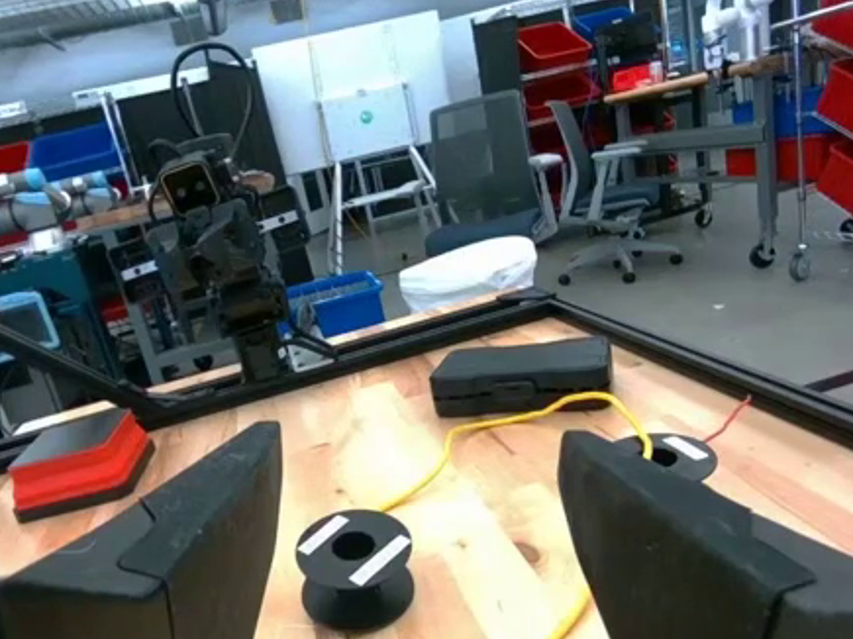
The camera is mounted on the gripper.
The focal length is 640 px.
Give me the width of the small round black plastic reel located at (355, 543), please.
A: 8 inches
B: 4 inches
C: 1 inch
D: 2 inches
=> D
